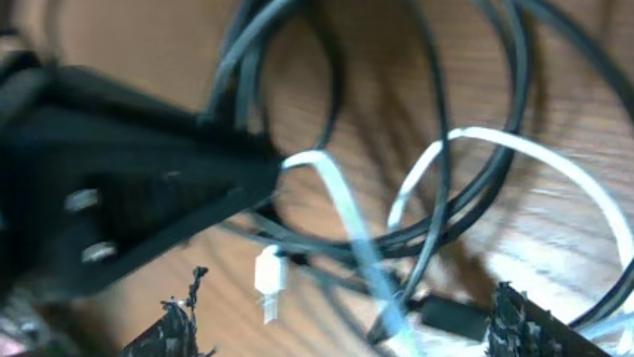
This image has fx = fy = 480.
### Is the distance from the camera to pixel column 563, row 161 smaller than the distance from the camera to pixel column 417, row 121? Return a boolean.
true

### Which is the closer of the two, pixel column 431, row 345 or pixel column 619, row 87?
pixel column 619, row 87

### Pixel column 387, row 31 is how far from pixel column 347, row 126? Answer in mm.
51 mm

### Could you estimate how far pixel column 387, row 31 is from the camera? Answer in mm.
228 mm

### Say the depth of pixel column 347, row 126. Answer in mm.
246 mm

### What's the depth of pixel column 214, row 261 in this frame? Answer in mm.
327 mm

